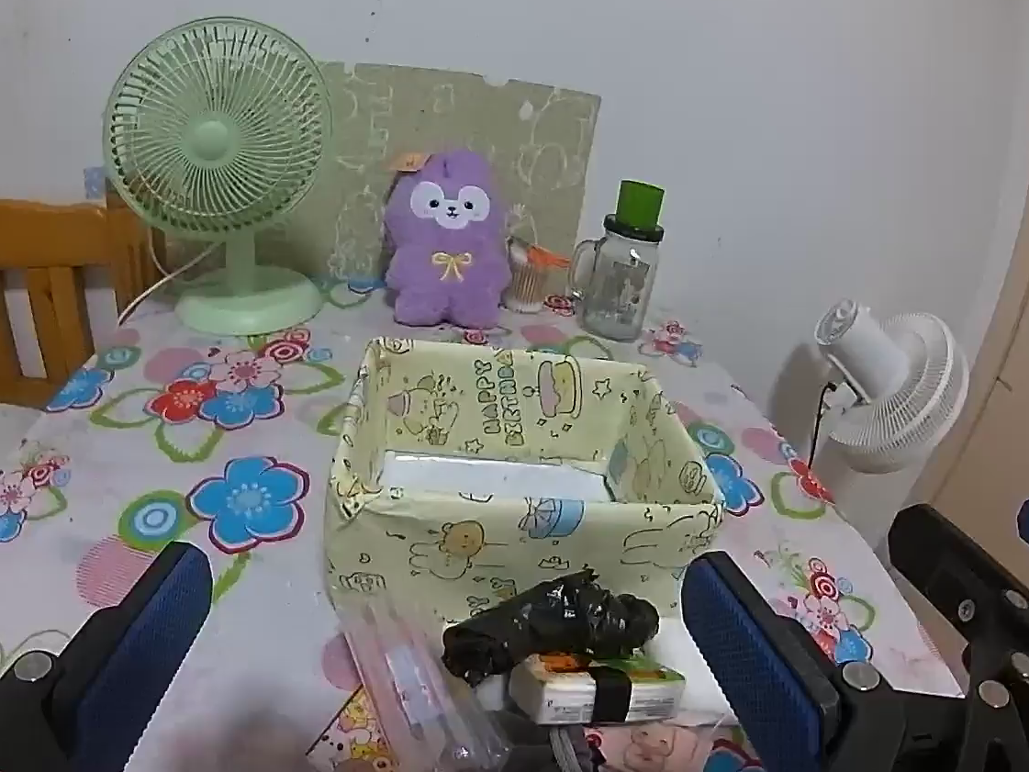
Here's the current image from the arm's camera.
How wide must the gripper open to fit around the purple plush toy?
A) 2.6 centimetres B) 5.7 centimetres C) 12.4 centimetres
C
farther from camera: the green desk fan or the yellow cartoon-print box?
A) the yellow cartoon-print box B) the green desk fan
B
